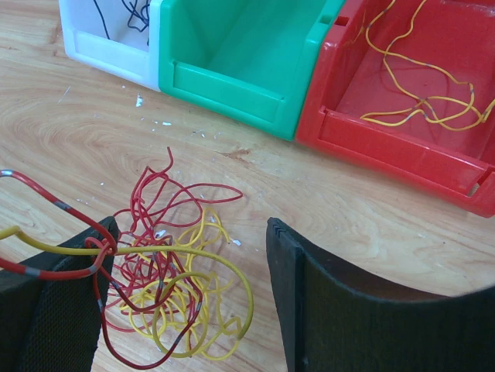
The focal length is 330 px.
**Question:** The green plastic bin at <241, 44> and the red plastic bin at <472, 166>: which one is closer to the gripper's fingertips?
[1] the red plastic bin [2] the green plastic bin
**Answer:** 1

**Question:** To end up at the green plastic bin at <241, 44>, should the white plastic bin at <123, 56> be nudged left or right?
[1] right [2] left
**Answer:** 1

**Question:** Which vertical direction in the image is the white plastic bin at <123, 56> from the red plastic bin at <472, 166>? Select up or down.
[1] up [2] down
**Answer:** 1

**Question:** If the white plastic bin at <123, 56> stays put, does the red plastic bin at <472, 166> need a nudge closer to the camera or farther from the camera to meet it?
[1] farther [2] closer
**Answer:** 1

